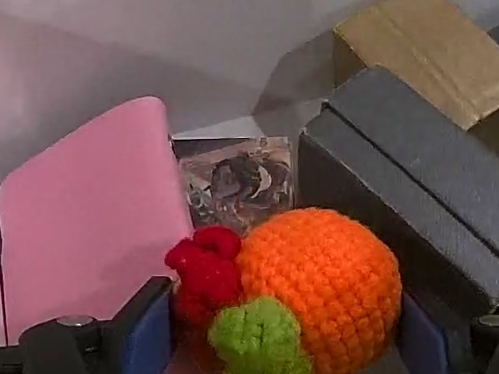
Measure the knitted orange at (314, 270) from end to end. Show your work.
Physical span ≈ 3.7 cm
Edge pixels: (272, 218), (382, 352)
Apparent span = √((382 - 272)² + (352 - 218)²) = 173 px
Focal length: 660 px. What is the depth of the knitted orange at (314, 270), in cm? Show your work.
Distance = focal length · physical span / apparent span = 660 · 3.7 / 173 = 14.1 cm
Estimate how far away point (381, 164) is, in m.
0.174
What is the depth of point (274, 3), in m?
0.219
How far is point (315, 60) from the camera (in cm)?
24.8
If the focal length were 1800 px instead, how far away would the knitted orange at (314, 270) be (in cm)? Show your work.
Distance = focal length · physical span / apparent span = 1800 · 3.7 / 173 = 38.5 cm
